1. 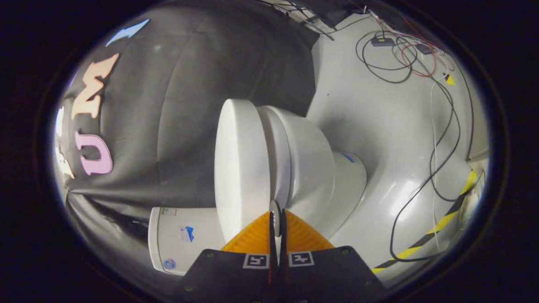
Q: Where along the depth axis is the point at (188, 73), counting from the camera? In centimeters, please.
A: 44.5 centimeters
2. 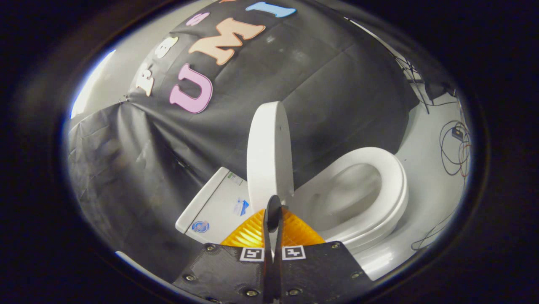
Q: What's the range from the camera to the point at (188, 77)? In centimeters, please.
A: 56.8 centimeters
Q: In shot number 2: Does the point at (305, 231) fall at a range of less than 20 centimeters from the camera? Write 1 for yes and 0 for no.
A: 1
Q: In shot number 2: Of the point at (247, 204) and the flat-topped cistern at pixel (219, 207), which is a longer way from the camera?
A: the point at (247, 204)
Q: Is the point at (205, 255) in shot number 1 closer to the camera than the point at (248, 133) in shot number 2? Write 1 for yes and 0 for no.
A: 1
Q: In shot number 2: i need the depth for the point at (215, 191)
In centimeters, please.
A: 45.6 centimeters
